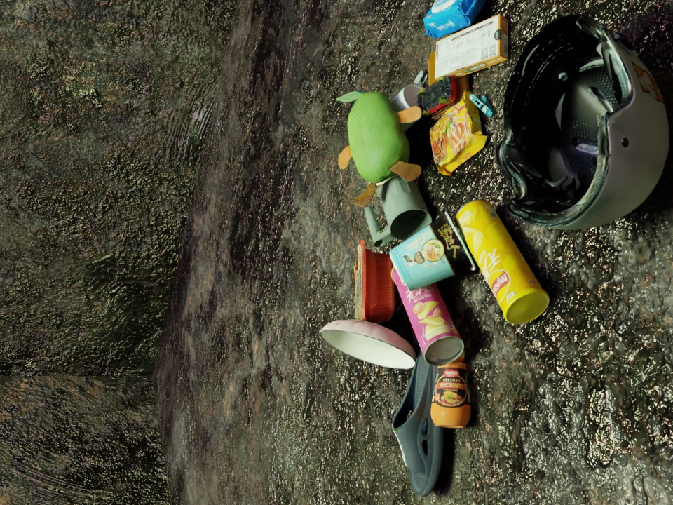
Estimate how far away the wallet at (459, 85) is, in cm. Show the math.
Opposite edges: (432, 51), (438, 117)
Physical span parallel to the image plane ≈ 12.5 cm
Apparent span = √((438 − 432)² + (117 − 51)²) = 66 px
Focal length ≈ 640 px
Depth = focal length × physical span ÷ apparent span = 640 × 12.5 ÷ 66 = 121.2 cm
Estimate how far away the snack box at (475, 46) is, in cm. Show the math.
Opposite edges: (434, 63), (509, 36)
Physical span parallel to the image plane ≈ 14.1 cm
Apparent span = √((509 − 434)² + (63 − 36)²) = 80 px
Depth = focal length × physical span ÷ apparent span = 640 × 14.1 ÷ 80 = 112.8 cm
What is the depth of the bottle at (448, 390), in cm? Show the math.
Opposite edges: (463, 351), (463, 427)
Physical span parallel to the image plane ≈ 12.8 cm
Apparent span = 427 − 351 = 76 px
Depth = focal length × physical span ÷ apparent span = 640 × 12.8 ÷ 76 = 107.8 cm
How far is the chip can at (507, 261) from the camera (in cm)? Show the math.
Opposite edges: (471, 201), (533, 319)
Physical span parallel to the image plane ≈ 20.8 cm
Apparent span = √((533 − 471)² + (319 − 201)²) = 133 px
Depth = focal length × physical span ÷ apparent span = 640 × 20.8 ÷ 133 = 100.1 cm
